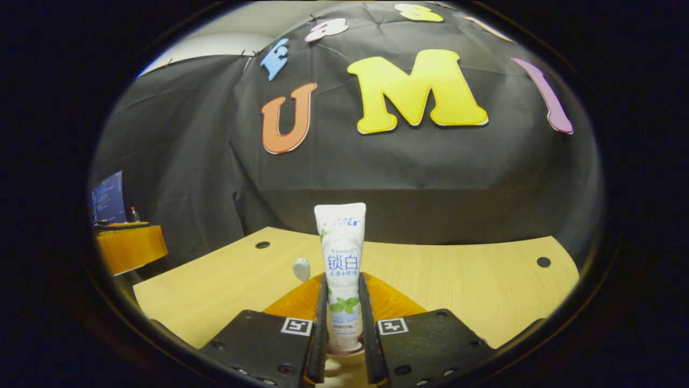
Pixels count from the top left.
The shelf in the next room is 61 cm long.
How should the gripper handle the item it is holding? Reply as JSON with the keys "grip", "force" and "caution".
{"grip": "hold it from both sides", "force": "gentle", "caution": "avoid squeezing hard, as the contents could be pushed out"}
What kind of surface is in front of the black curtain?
A light wooden tabletop
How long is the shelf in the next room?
61 cm
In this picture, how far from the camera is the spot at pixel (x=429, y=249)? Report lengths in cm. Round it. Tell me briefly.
Close to 39cm.
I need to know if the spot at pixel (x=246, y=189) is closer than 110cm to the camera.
Yes.
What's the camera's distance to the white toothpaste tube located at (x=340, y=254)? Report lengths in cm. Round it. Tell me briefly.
Roughly 13cm.
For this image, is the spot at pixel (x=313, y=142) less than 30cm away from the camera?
No.
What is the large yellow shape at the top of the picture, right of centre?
It is a big yellow letter M on the black backdrop.
